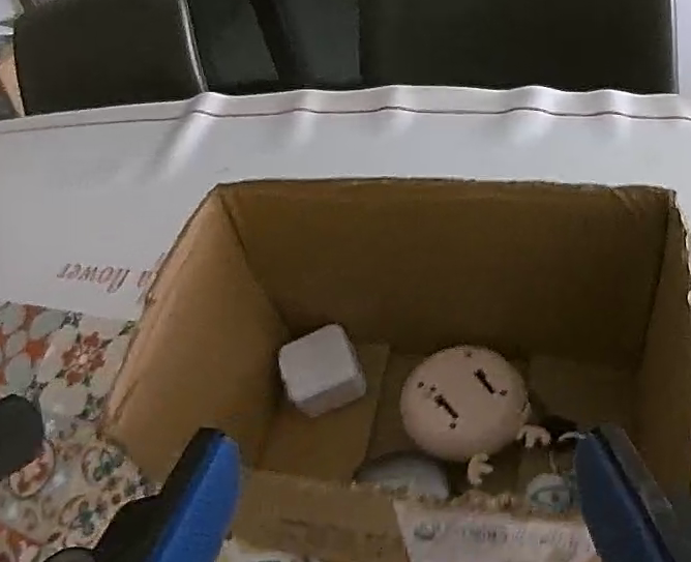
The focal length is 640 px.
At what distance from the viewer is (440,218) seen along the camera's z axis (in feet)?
0.989

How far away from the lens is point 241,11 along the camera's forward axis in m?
1.714

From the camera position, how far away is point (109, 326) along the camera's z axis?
1.668ft

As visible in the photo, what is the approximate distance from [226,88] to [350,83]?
0.457 m

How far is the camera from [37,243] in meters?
0.614

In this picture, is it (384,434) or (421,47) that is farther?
(421,47)

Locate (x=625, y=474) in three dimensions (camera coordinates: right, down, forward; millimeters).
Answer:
(50, 35, 103)

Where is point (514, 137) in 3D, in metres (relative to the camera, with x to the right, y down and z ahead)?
(0.145, -0.125, 0.528)

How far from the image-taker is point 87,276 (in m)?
0.557

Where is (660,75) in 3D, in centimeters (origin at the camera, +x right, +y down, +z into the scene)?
(35.1, -23.4, 62.9)

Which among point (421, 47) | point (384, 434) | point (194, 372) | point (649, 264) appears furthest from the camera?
point (421, 47)

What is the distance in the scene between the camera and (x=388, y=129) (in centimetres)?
57.5

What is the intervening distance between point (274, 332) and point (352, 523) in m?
0.182

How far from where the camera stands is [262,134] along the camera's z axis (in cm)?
62.1

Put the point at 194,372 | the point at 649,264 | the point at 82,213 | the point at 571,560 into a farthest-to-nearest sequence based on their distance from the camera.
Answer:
1. the point at 82,213
2. the point at 194,372
3. the point at 649,264
4. the point at 571,560

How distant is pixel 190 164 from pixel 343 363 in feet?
1.094

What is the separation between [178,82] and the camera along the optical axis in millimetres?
741

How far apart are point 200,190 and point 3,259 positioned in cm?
23.9

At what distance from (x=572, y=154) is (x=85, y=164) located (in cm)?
52.2

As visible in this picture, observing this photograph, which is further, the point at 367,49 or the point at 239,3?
the point at 239,3

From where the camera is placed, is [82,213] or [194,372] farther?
[82,213]

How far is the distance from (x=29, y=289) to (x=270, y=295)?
1.044 ft

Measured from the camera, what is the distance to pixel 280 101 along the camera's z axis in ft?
2.135
